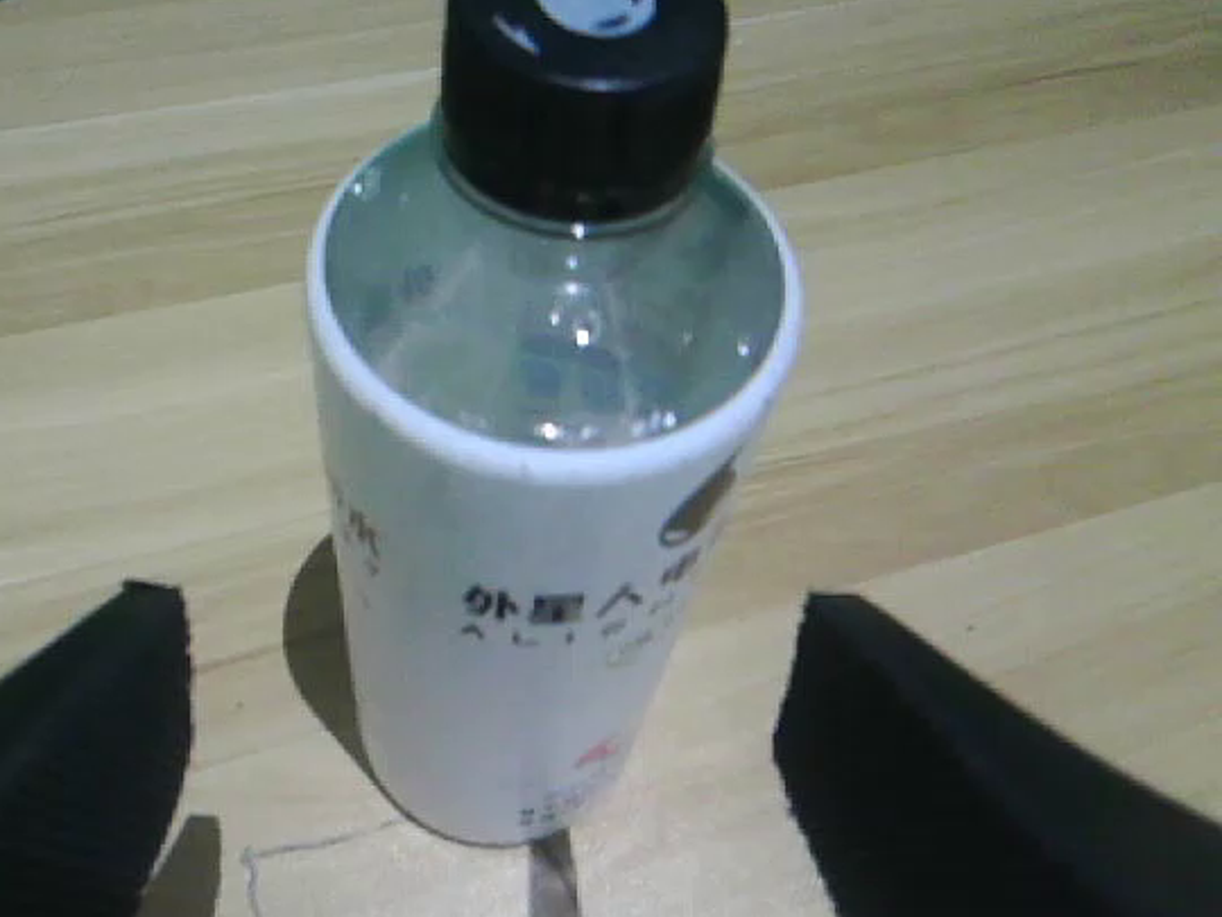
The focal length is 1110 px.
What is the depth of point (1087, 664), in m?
0.282
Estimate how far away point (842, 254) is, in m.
0.366
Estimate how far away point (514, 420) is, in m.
0.128
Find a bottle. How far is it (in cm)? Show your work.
Location: (555, 300)
Endpoints: (309, 286), (741, 467)
Apparent span = sqrt((741 - 309)**2 + (467 - 286)**2) = 468 px
Real span ~ 5.9 cm
Distance = focal length * real span / apparent span = 1110 * 5.9 / 468 = 14.0 cm
